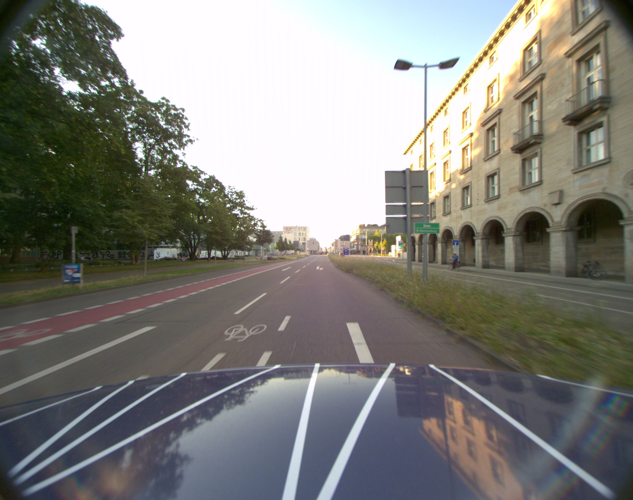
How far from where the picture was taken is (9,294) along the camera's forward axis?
32.7ft

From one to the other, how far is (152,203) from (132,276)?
6309mm

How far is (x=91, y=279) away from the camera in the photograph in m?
14.8

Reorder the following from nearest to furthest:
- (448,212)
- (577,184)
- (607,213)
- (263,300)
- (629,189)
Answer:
(263,300)
(629,189)
(577,184)
(607,213)
(448,212)

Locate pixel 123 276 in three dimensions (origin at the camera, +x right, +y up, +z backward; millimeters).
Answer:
(-14643, -1785, -16763)

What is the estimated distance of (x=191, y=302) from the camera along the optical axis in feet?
26.6

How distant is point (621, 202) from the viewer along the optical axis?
11172 millimetres

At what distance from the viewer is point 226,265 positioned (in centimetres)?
2968

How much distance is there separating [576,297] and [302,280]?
1221 cm

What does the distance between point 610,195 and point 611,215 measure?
4429 mm

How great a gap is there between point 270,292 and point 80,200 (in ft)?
50.0

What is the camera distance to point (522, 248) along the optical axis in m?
17.4

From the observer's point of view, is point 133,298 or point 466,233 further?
point 466,233

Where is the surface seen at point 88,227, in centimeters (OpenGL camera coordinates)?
(-1695, 185, -1645)

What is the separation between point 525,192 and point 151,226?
27.1 meters

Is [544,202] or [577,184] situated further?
[544,202]

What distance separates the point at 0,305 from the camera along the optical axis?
7.64m

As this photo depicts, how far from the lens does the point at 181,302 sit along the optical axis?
26.7ft

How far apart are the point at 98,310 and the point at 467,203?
2948 cm

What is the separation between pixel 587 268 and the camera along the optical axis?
1281 cm

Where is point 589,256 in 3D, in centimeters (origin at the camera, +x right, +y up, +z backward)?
(1896, -31, -1550)

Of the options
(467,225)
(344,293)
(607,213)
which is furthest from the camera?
(467,225)

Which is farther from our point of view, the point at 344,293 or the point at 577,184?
the point at 577,184
